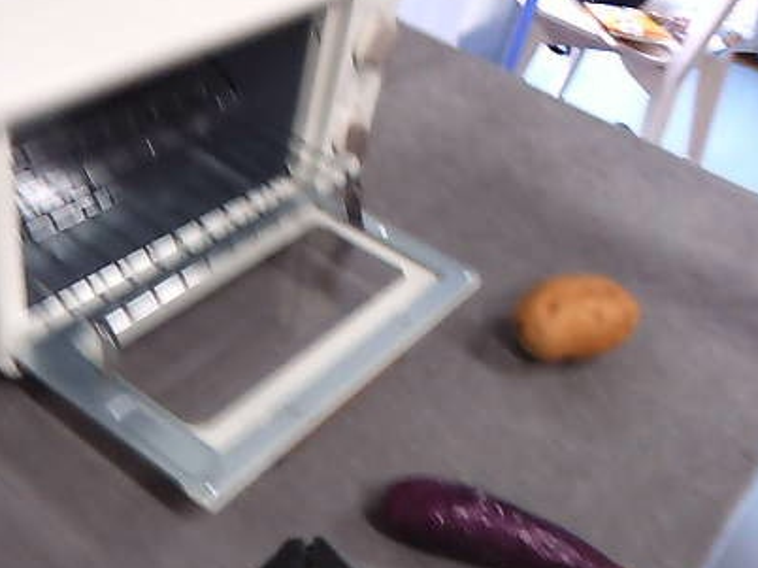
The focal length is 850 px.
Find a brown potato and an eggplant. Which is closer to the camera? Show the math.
Brown potato: at (579, 316), depth ≈ 60.6 cm
Eggplant: at (517, 540), depth ≈ 48.4 cm
Compare the depths: 48.4 < 60.6
Answer: eggplant
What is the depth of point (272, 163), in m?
0.678
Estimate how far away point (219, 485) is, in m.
0.458
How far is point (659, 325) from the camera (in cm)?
69.1
